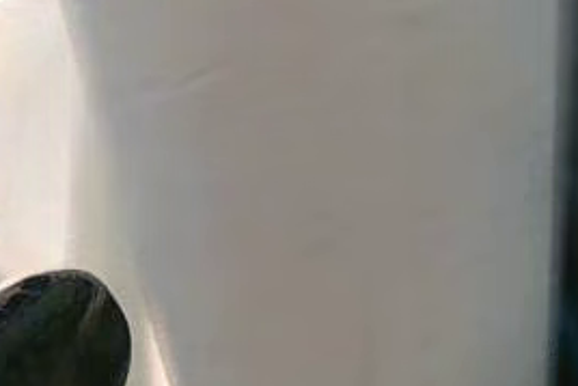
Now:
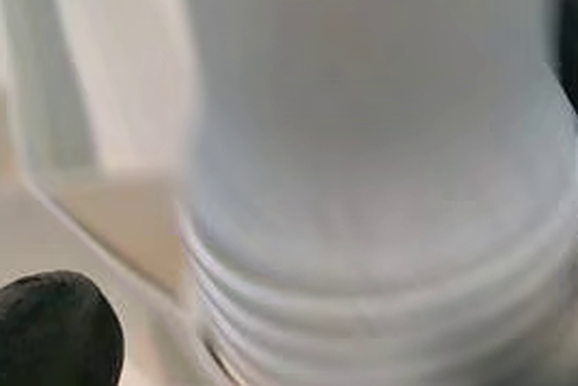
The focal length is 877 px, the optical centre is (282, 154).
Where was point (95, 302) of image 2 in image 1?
on the gripper
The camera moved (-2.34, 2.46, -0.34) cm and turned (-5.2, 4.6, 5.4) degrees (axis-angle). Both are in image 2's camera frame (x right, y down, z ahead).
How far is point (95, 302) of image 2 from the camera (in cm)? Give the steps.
Match in image 1: it moves with the camera, so can't triangulate
Estimated depth: about 9.3 cm
